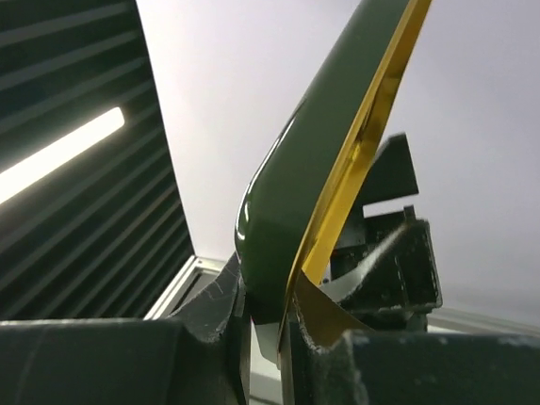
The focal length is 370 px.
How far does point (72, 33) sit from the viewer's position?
2.097 metres

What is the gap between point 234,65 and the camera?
62.2 centimetres

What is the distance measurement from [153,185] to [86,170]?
0.616 metres

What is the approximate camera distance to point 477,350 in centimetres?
3.2

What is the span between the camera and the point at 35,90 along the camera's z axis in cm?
193.4

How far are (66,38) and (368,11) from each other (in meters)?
2.435

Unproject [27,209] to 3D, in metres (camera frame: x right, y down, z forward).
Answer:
(-1.370, 0.040, 2.074)

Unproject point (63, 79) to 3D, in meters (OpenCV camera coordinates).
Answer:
(-1.153, -0.687, 2.071)

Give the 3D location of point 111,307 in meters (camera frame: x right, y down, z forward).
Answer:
(-1.179, 0.783, 2.722)

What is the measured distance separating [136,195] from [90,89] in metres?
0.867

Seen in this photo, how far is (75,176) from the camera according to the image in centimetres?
232.9

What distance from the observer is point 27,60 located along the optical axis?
74.95 inches

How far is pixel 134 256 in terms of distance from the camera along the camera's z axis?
9.381 ft

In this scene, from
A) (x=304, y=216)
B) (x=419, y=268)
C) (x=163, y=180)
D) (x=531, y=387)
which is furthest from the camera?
(x=163, y=180)

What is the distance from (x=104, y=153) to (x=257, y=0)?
2.230 m

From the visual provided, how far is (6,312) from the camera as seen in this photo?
2.043m

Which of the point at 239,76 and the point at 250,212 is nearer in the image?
the point at 250,212

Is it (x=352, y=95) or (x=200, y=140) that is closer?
(x=352, y=95)

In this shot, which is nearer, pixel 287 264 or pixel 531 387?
pixel 531 387

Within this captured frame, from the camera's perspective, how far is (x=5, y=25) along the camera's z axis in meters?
1.790

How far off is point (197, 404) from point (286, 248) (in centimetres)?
5.3

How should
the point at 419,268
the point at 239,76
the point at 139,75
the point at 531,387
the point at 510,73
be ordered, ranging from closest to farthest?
the point at 531,387 → the point at 419,268 → the point at 510,73 → the point at 239,76 → the point at 139,75

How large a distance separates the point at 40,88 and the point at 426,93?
2.066 meters
